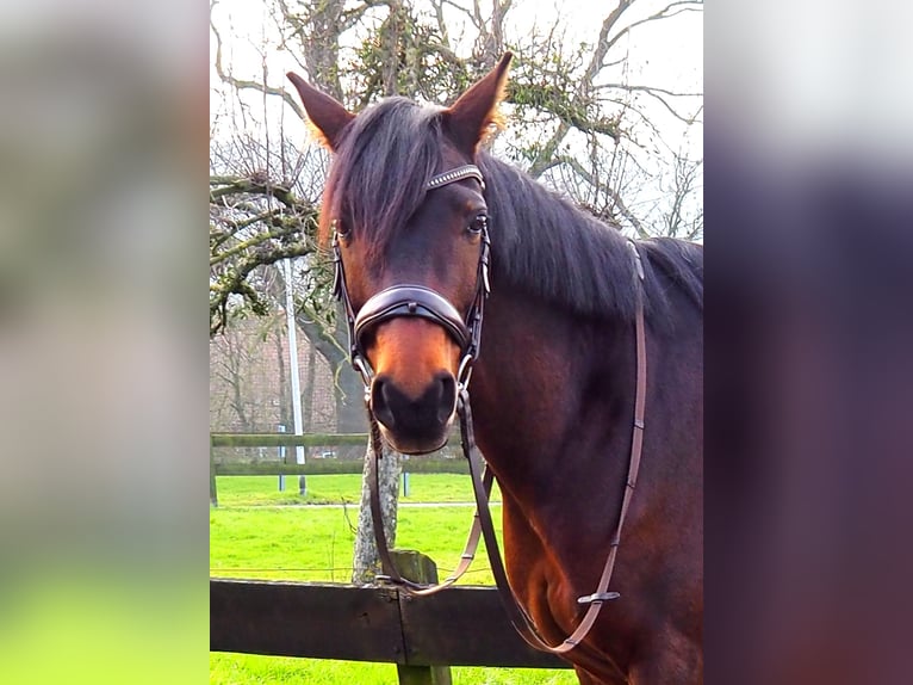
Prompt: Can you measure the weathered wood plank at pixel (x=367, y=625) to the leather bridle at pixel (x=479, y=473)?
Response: 0.96 m or so.

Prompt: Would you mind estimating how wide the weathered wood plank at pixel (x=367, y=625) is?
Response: The weathered wood plank at pixel (x=367, y=625): about 0.16 m.

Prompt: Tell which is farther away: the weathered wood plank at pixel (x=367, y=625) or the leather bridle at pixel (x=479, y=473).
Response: The weathered wood plank is further away.

